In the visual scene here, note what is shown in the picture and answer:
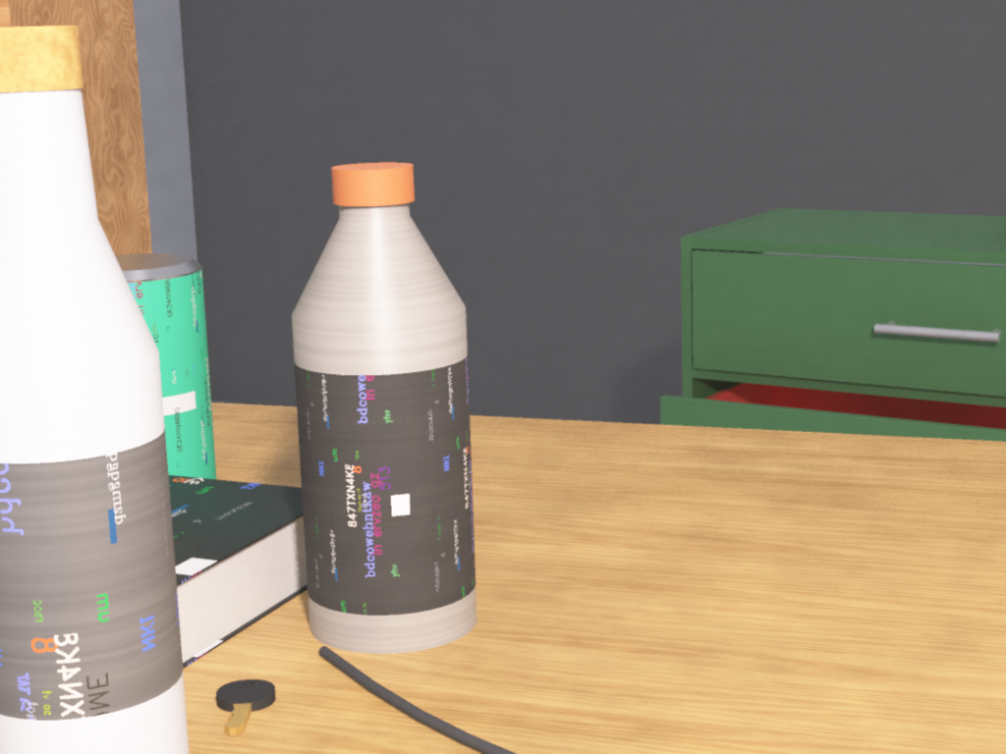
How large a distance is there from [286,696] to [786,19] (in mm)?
3532

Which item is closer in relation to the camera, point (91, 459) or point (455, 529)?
point (91, 459)

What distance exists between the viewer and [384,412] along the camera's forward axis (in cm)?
60.0

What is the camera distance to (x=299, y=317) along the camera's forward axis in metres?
0.610

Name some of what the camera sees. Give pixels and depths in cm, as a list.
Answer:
- bottle [384, 428]: 60.1 cm

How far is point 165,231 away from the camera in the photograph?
4897 mm

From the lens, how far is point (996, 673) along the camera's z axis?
1.915ft

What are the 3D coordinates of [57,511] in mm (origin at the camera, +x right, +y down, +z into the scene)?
(-122, 37, 457)

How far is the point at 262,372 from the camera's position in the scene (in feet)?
16.321

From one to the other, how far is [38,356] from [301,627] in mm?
228

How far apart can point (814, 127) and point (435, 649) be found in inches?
135.93

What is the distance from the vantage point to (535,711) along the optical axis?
0.564 m

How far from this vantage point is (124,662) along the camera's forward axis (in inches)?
18.63

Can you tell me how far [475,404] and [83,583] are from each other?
162.43 inches

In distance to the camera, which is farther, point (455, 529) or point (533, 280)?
point (533, 280)

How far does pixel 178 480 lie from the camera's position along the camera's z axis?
0.740m

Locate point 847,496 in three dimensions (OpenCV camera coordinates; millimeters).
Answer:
(165, 57, 799)

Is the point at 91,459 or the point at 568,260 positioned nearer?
the point at 91,459
